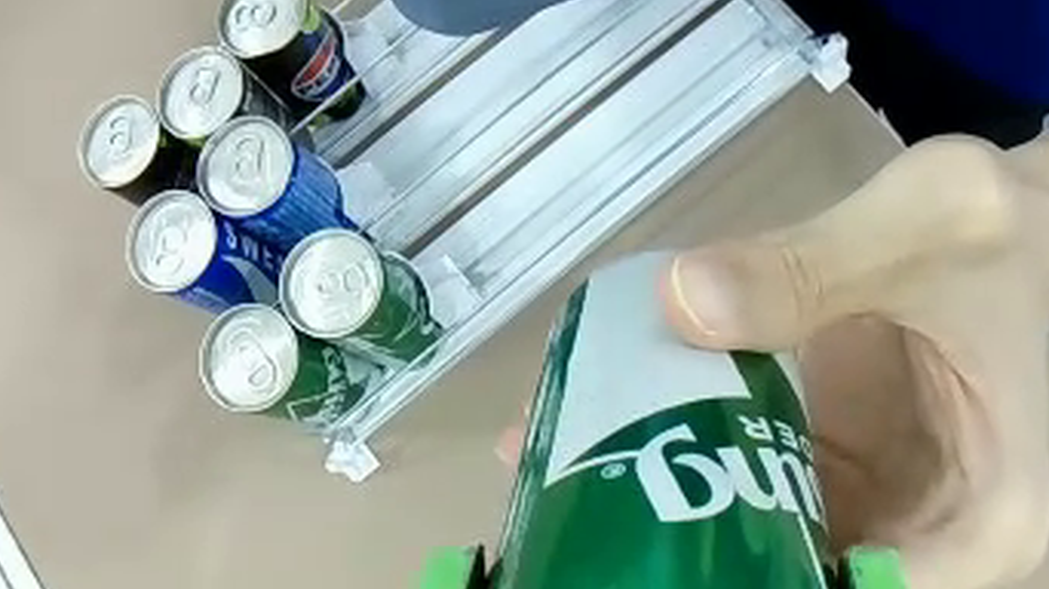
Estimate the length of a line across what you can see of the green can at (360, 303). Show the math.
Actual size ~ 4.7 cm
Edge pixels: (341, 343), (386, 253)
Size in the image = sqrt((386 - 341)**2 + (343 - 253)**2) = 101 px
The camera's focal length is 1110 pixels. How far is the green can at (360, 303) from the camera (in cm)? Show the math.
Distance = focal length * actual size / size in the image = 1110 * 4.7 / 101 = 51.7 cm
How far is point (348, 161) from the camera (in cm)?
66.1
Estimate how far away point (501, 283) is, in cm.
63.8
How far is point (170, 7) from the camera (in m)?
0.699
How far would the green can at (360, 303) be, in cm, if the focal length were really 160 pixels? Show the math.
Distance = focal length * actual size / size in the image = 160 * 4.7 / 101 = 7.4 cm
